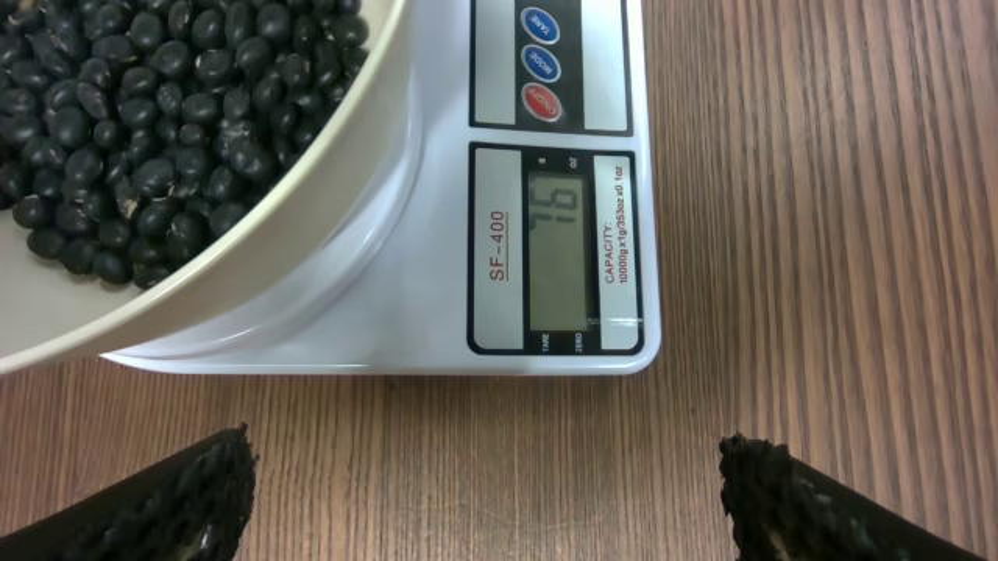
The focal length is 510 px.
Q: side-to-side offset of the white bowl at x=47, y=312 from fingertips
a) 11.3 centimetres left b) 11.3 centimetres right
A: a) 11.3 centimetres left
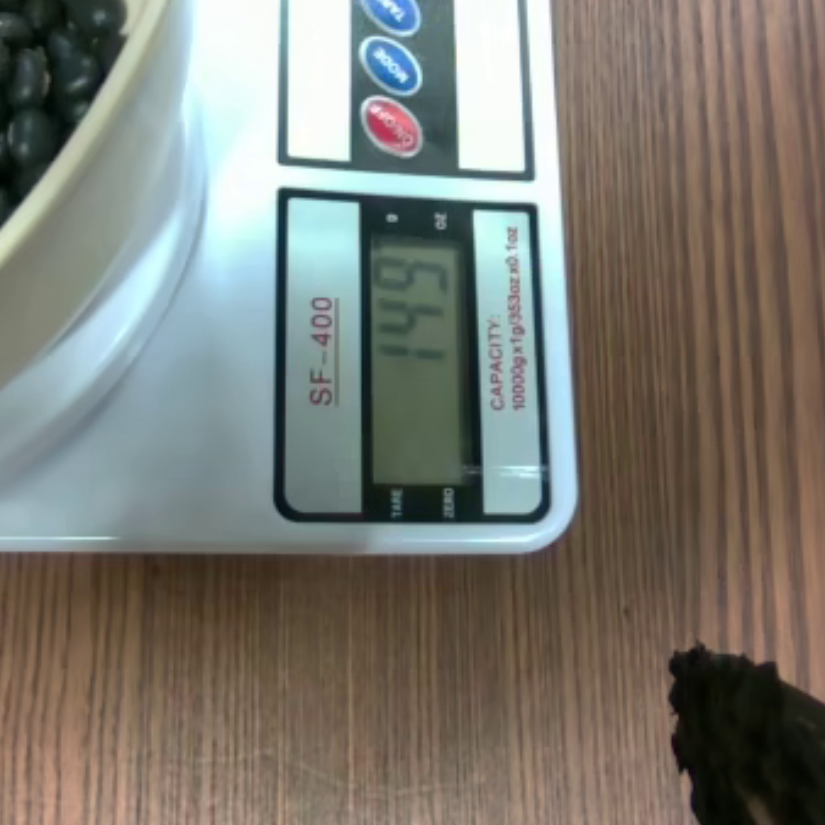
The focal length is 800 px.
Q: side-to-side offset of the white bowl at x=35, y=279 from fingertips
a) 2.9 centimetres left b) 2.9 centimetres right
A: a) 2.9 centimetres left
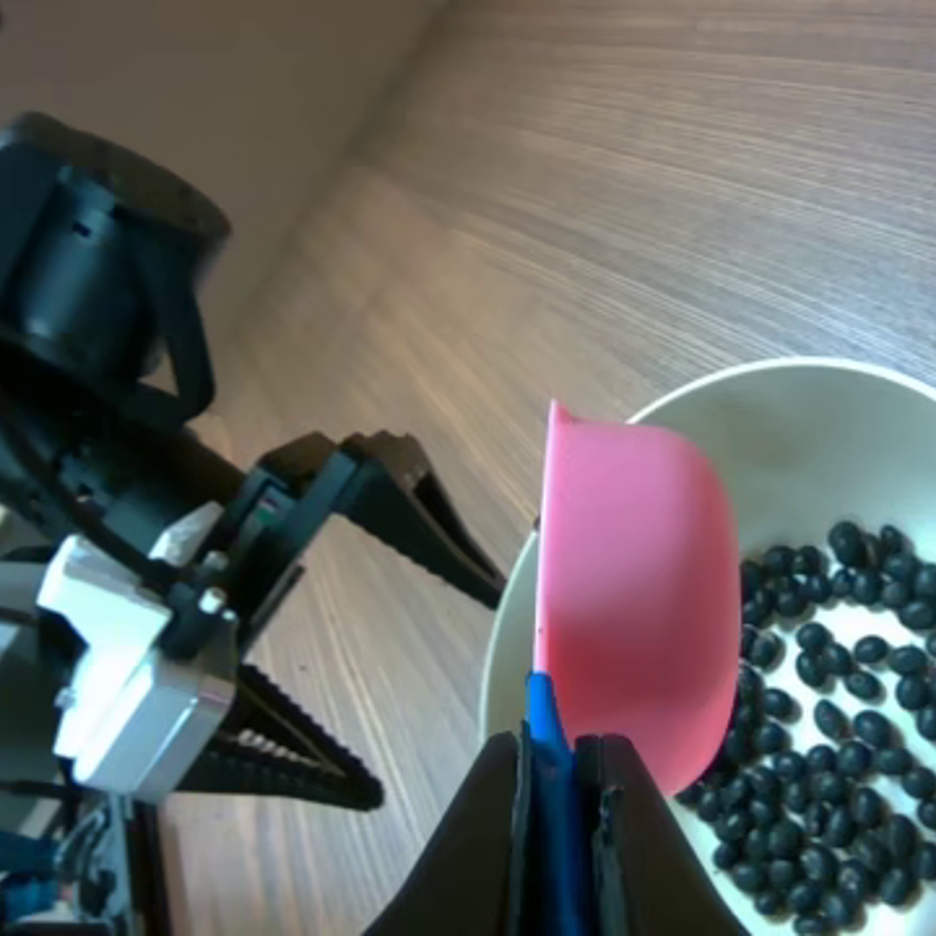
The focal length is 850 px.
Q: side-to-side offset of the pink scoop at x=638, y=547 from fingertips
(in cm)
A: 1.2 centimetres right.
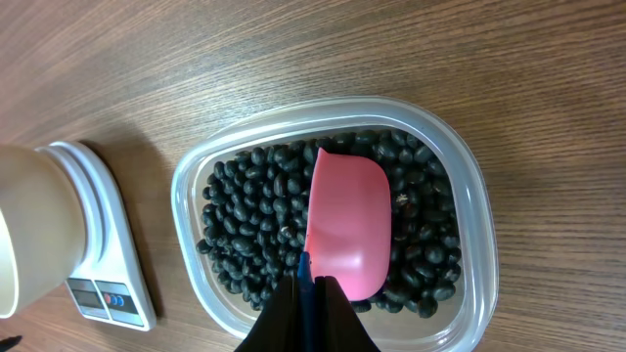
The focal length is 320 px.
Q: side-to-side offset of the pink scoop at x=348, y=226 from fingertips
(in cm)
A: 1.7 centimetres right.
